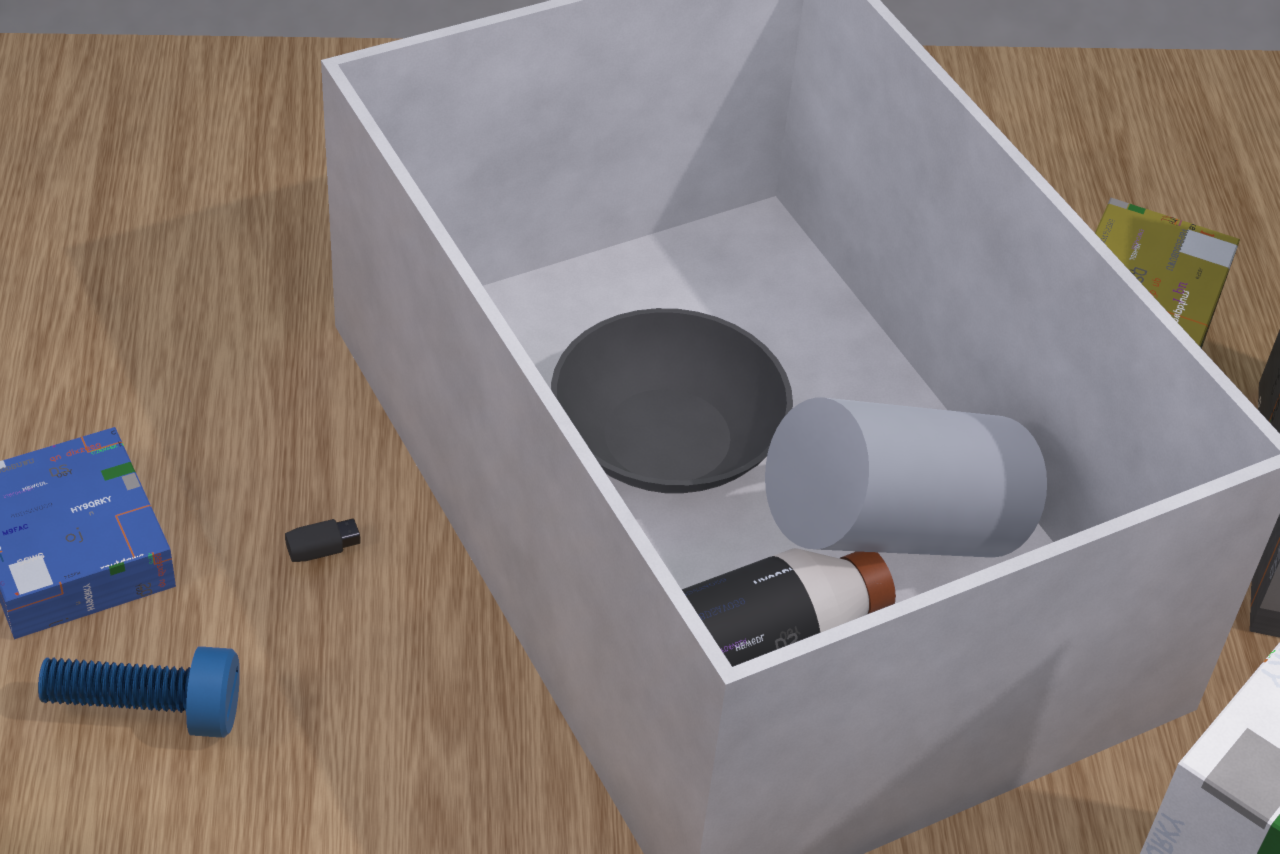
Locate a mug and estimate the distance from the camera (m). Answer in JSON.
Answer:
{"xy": [904, 479], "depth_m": 0.957}

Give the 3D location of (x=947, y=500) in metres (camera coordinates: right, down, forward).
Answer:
(0.134, 0.032, 0.975)

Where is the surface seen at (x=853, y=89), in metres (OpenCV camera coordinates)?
(0.105, -0.166, 1.105)

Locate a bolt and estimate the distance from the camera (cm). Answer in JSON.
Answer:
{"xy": [152, 687], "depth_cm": 95.0}

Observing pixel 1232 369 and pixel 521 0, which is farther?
pixel 521 0

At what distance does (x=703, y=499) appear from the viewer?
106.9cm

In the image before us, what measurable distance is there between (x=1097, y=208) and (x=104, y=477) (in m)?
0.558

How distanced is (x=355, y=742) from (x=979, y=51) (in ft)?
1.964

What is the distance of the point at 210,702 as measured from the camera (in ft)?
3.079

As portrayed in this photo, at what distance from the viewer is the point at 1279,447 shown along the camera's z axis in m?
0.885

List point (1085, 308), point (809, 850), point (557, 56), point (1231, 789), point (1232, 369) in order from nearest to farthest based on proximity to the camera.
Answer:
point (1231, 789) < point (809, 850) < point (1085, 308) < point (557, 56) < point (1232, 369)

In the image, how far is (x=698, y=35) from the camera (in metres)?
1.105

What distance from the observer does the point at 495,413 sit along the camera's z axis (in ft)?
3.075

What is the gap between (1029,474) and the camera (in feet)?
3.303

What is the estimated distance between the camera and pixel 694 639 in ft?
2.642

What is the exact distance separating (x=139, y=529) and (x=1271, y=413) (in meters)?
0.543

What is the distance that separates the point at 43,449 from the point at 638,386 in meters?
0.286

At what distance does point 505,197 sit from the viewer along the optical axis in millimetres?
1121

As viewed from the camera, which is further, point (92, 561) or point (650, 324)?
point (650, 324)
